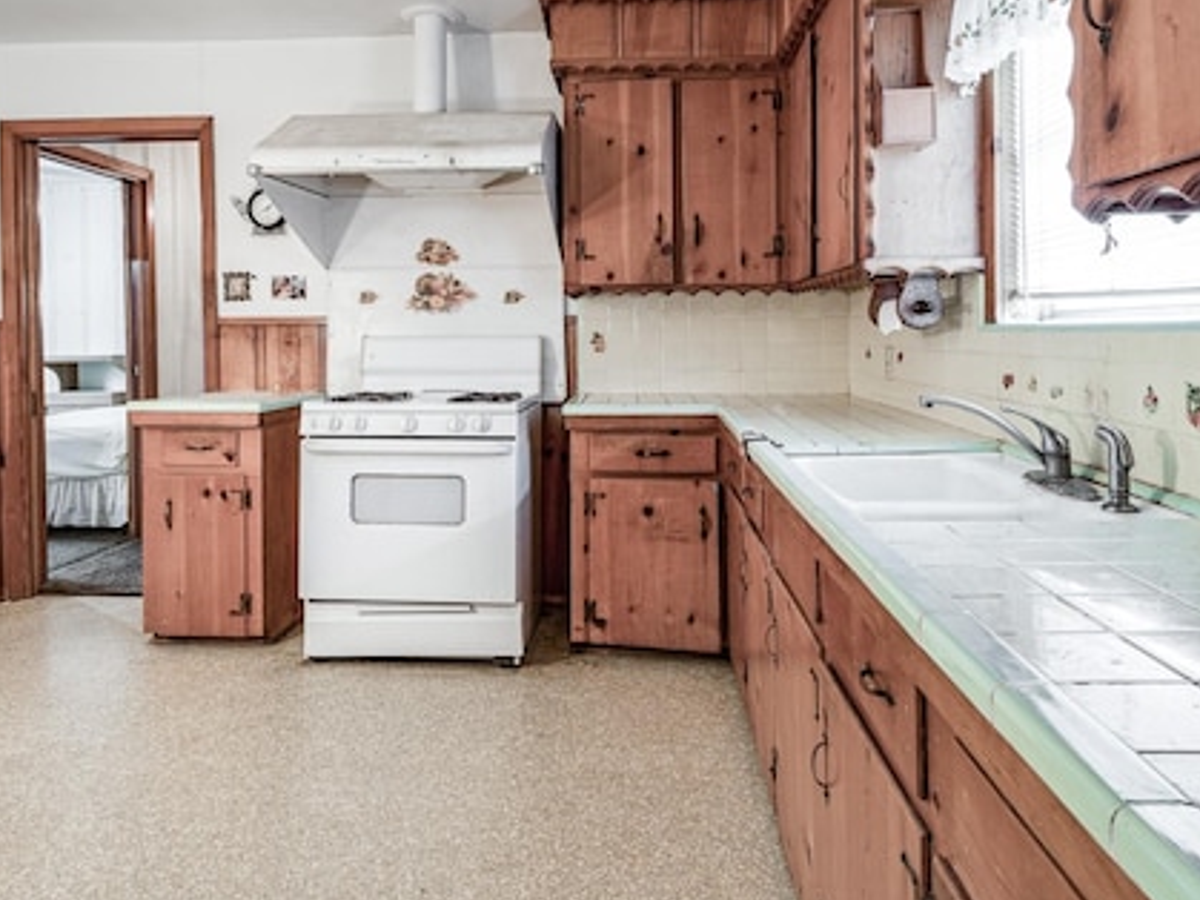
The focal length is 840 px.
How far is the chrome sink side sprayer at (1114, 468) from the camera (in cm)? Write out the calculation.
Endpoints: (1112, 426), (1120, 513)
Actual size ~ 13.9 cm
Size in the image = sqrt((1120 - 1112)**2 + (513 - 426)**2) = 87 px
Depth = focal length * actual size / size in the image = 840 * 13.9 / 87 = 134.2 cm
